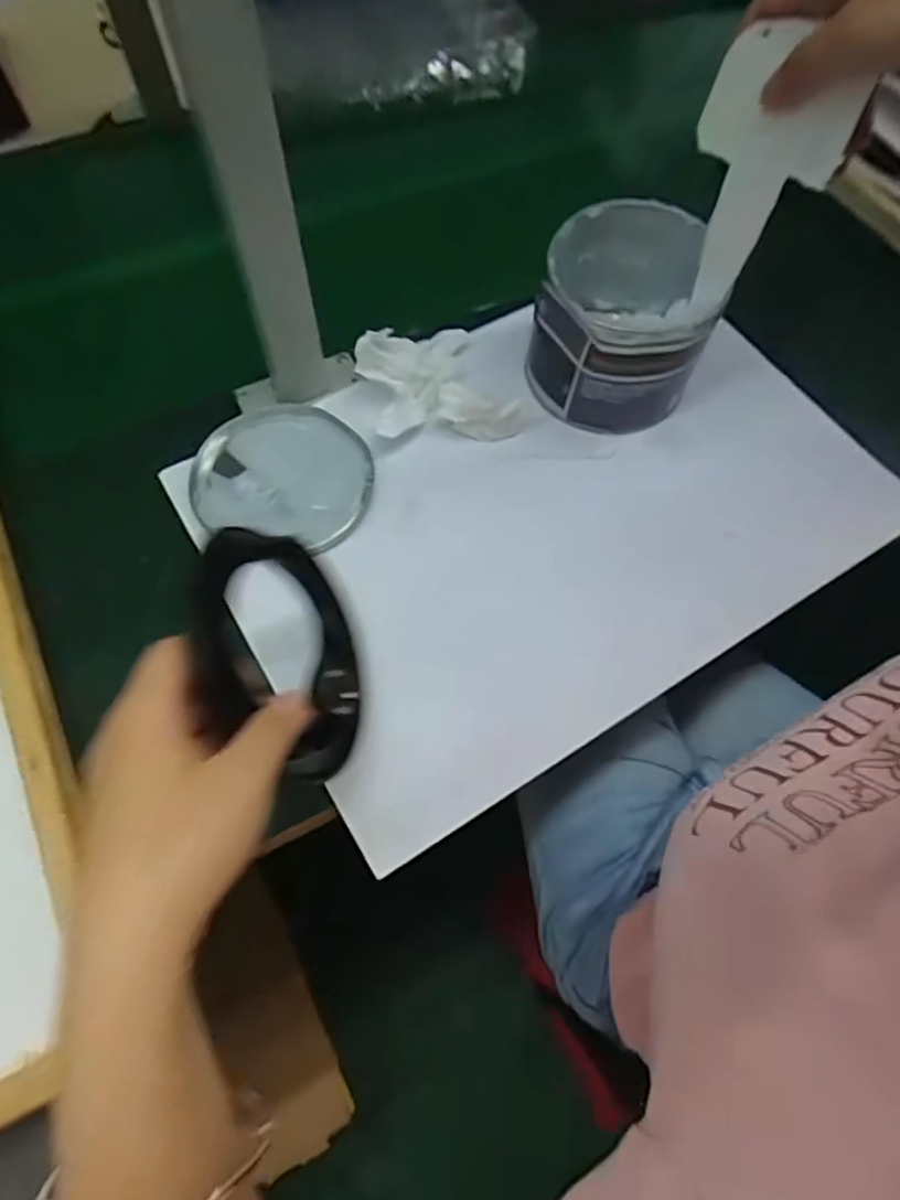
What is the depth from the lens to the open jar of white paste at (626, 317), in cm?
50.4
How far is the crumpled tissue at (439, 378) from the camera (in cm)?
50.7
